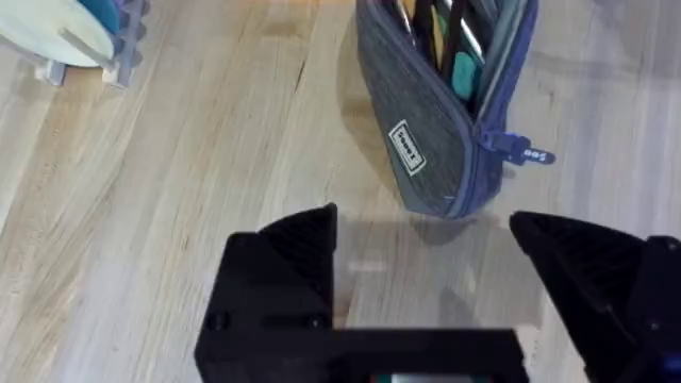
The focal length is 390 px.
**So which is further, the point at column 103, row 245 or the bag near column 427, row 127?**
point at column 103, row 245

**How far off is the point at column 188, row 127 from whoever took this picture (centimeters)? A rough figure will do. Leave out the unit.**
35

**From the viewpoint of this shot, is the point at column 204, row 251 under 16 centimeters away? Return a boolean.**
false

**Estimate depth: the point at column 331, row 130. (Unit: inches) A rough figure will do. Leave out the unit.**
13

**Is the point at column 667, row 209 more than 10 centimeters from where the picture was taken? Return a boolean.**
true

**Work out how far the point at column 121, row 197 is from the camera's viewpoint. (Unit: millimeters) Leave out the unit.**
343

